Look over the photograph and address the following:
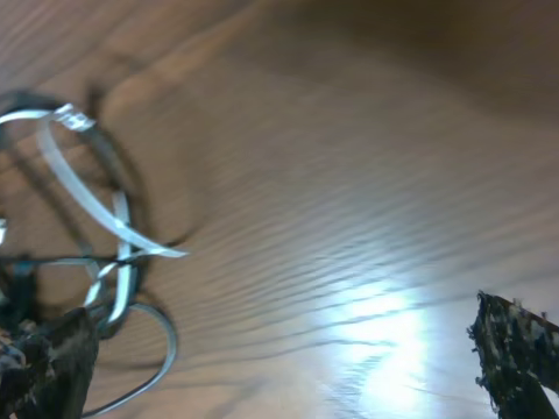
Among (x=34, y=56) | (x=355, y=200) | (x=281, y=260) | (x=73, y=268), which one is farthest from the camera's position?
(x=73, y=268)

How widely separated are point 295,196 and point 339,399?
12.4 cm

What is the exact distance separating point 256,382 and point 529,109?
0.210m

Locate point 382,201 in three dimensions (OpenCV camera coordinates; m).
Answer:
(0.051, -0.004, 0.189)

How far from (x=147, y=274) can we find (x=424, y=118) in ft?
0.625

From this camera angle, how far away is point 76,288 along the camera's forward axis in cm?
27.2

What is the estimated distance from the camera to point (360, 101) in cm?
18.1

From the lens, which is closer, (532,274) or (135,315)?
(532,274)

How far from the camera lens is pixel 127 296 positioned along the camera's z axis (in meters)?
0.258

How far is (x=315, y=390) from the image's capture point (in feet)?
0.746

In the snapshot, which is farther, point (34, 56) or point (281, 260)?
point (34, 56)

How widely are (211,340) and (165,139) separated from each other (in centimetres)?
13.0

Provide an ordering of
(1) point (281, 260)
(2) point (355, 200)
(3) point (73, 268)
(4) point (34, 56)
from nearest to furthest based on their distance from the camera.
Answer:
(2) point (355, 200) < (1) point (281, 260) < (4) point (34, 56) < (3) point (73, 268)

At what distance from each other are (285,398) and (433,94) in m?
0.193

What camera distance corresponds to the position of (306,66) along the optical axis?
18.5cm

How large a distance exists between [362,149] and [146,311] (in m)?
0.178

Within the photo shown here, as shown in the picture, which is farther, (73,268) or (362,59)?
(73,268)

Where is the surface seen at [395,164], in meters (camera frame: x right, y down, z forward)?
(0.056, -0.022, 0.183)

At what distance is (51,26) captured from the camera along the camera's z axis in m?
0.227

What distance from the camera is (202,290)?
9.32 inches

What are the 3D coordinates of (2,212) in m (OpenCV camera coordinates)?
(-0.207, 0.002, 0.278)

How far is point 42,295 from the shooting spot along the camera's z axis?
0.286 meters

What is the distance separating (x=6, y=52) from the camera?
0.243 metres
